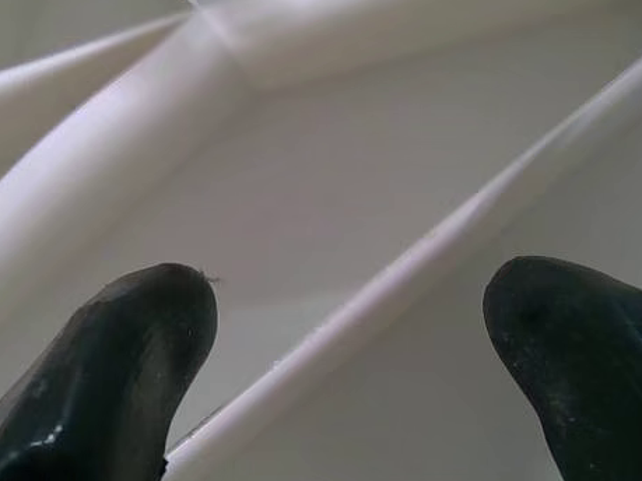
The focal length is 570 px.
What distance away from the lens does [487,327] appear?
0.349 feet

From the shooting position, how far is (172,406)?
0.290ft

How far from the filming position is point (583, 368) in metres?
0.074

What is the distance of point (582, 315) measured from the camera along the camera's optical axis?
0.244 feet

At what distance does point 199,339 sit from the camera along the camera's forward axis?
96 mm

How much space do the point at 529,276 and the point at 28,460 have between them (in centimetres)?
7.4

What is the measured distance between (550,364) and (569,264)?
17 mm

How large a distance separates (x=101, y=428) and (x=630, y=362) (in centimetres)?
5.9

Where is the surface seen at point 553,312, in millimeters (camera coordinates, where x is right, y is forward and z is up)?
(33, 81, -10)

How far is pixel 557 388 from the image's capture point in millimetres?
82

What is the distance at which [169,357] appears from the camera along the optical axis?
8.2 centimetres

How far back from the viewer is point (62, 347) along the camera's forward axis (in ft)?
0.218

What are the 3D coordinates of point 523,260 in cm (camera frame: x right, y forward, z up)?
(3.5, 9.8, -0.4)

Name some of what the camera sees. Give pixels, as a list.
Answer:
- rib (327, 330)

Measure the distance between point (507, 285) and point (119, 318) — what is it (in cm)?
6.3
